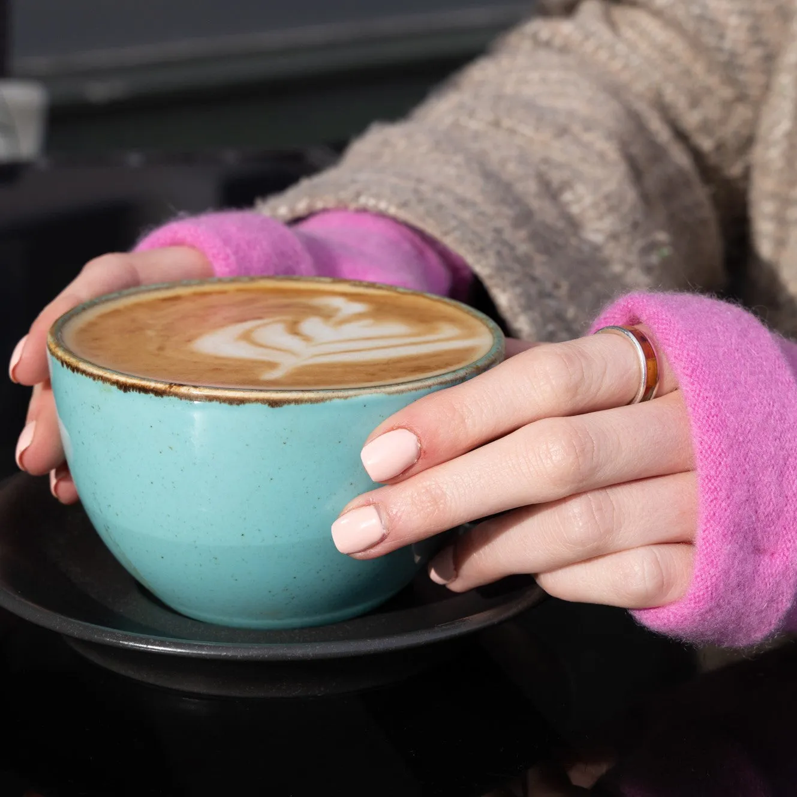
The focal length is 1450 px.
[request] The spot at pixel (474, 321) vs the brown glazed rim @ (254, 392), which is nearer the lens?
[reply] The brown glazed rim @ (254, 392)
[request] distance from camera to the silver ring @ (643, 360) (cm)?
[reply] 36.9 cm
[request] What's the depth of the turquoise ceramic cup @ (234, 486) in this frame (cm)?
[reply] 33.5 cm
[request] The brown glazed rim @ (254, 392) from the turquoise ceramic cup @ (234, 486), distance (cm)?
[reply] 2.5 cm
